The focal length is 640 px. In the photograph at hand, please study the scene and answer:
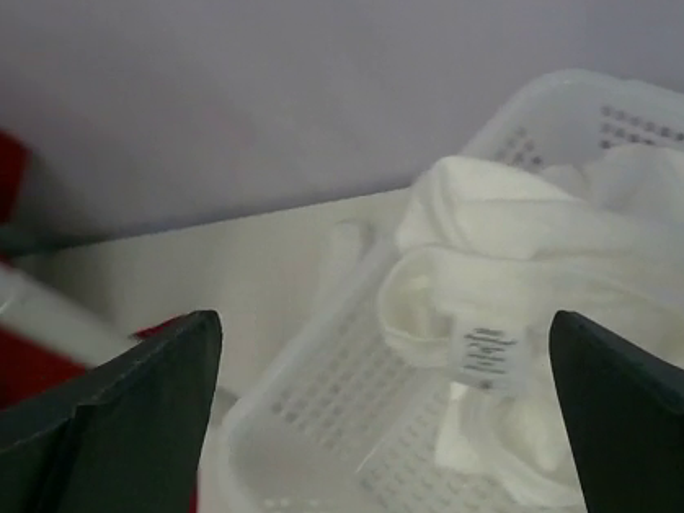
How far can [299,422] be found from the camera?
409 millimetres

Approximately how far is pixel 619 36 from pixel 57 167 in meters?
0.496

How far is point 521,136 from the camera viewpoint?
423mm

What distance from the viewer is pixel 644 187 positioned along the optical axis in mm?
365

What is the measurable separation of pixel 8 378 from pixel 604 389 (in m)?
0.522

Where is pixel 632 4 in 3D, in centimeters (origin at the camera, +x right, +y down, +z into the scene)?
(18.1, -15.7, 38.0)

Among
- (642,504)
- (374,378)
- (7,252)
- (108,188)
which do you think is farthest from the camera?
(7,252)

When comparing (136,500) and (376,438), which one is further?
(376,438)

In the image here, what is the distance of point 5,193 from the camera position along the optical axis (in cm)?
58.4

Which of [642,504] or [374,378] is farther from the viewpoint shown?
[374,378]

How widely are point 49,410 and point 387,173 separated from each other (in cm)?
48.6

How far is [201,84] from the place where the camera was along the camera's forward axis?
49.3cm

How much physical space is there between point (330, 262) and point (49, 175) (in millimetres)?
294

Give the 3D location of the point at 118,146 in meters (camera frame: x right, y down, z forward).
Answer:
(-0.195, -0.097, 0.573)

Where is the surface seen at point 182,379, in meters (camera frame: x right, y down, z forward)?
(-0.030, 0.023, 0.125)

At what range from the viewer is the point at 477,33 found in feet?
1.366

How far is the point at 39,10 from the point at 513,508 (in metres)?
0.453

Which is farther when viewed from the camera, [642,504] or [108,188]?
[108,188]

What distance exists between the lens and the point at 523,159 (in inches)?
16.96

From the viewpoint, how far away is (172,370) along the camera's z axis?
120 millimetres

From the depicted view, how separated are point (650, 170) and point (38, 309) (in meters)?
0.341

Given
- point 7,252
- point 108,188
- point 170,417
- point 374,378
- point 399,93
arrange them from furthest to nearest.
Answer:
point 7,252
point 108,188
point 399,93
point 374,378
point 170,417

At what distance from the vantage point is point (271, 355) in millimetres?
536
